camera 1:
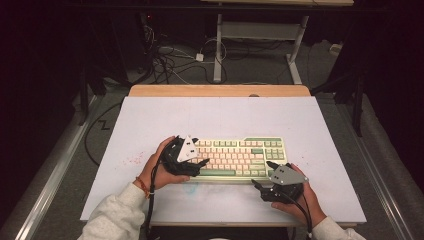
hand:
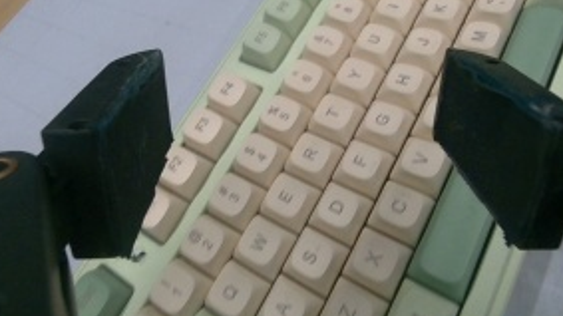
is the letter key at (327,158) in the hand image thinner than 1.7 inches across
yes
